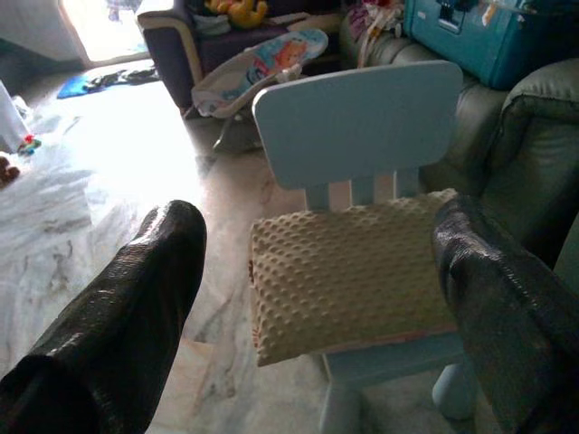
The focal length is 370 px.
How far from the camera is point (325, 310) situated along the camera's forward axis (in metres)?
0.530

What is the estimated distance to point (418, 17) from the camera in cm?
113.6

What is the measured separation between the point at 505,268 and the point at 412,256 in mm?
527

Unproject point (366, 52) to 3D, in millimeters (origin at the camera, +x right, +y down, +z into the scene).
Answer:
(266, -614, 1373)

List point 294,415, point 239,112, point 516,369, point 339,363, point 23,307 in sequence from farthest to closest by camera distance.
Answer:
point 239,112 → point 23,307 → point 294,415 → point 339,363 → point 516,369

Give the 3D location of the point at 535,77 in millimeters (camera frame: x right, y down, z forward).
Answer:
(484, -283, 743)

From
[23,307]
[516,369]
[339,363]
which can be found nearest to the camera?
[516,369]

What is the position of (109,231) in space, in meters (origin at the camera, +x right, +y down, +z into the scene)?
(-0.634, 0.051, 1.251)

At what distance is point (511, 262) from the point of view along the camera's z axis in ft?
0.235

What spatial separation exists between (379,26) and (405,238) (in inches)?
40.70

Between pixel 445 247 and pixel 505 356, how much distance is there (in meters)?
0.029

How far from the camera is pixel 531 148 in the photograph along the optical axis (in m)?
0.800

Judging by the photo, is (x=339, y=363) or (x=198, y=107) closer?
(x=339, y=363)

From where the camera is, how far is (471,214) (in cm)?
9.2

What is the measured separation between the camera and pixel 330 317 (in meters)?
0.524

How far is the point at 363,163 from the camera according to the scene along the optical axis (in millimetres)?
659

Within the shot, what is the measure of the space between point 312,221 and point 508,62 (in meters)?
0.606

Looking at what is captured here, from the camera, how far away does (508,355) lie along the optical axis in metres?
0.068

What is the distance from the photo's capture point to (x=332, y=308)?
0.531 meters

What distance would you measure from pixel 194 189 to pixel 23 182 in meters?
0.769

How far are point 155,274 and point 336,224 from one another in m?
0.575

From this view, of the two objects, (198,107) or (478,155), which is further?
(198,107)
